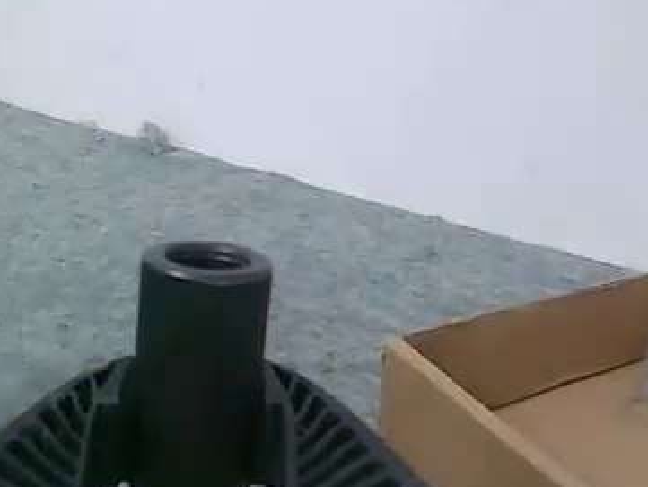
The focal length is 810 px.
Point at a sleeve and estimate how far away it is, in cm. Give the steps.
Location: (205, 363)
Edges: (127, 375), (265, 380)
Span in the image = √((265 - 127)² + (380 - 375)²) = 138 px
True span ≈ 2.1 cm
Distance from the camera = focal length × true span / span in the image = 810 × 2.1 / 138 = 12.3 cm
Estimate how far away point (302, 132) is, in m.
0.484
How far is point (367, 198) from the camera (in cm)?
46.8
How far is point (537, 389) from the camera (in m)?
0.277
